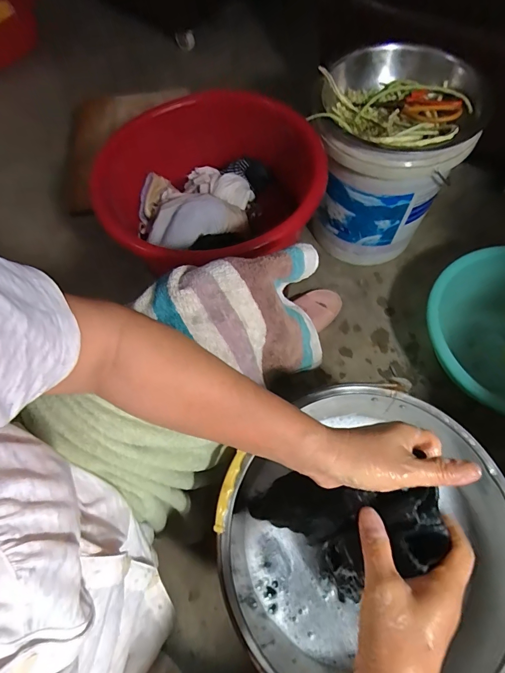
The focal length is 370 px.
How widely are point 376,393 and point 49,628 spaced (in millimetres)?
394

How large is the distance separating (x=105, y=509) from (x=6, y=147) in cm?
133.4

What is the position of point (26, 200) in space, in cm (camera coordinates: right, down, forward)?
(-80.0, -48.3, 129.8)

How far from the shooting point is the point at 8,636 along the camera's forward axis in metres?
0.202

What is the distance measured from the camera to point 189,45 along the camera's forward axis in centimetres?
116.1

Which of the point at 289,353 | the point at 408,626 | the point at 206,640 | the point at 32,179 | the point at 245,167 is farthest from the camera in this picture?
the point at 32,179

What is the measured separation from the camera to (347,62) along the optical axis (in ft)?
2.273

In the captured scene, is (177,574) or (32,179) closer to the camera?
(177,574)

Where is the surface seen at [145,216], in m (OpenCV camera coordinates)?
(-0.202, -0.226, 0.692)

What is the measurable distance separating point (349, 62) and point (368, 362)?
589 millimetres

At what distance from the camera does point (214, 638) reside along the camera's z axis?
59.3 cm

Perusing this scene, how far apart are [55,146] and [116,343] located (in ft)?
3.979

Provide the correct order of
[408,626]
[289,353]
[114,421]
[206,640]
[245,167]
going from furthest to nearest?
1. [245,167]
2. [206,640]
3. [289,353]
4. [114,421]
5. [408,626]

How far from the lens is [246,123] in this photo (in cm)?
59.8

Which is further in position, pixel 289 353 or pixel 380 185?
pixel 380 185

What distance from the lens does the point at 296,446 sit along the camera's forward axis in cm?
29.5

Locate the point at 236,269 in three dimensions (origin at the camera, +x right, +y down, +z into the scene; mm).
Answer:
(-16, -65, 359)

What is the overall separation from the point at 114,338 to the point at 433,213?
91.0 cm

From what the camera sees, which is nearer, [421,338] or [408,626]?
[408,626]

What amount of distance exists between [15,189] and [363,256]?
1209mm

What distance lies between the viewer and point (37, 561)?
213 millimetres

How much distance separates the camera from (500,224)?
0.923m

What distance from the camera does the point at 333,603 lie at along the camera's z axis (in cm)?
45.2
